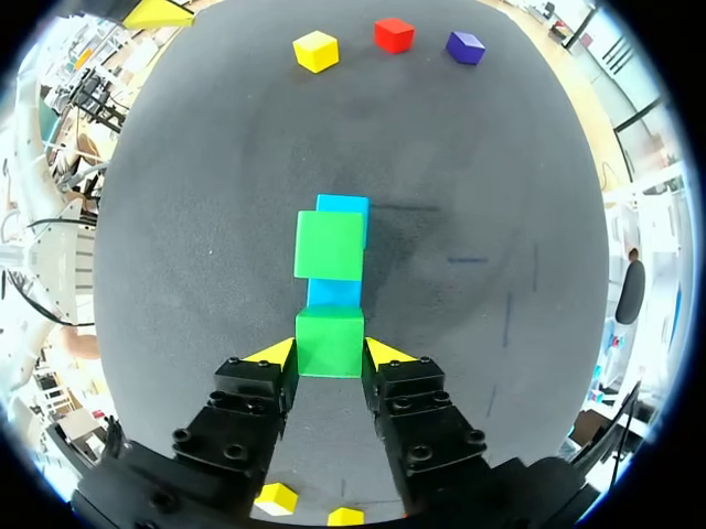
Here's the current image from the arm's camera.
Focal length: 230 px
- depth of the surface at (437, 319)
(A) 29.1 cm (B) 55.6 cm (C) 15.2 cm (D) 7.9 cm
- C
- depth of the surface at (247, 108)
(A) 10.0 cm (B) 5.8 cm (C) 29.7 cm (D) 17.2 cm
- D
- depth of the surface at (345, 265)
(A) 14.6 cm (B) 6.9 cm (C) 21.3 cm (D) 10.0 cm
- D
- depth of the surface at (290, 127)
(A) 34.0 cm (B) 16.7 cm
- B
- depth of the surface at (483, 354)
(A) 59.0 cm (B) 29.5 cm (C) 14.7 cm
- C
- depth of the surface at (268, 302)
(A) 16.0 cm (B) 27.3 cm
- A
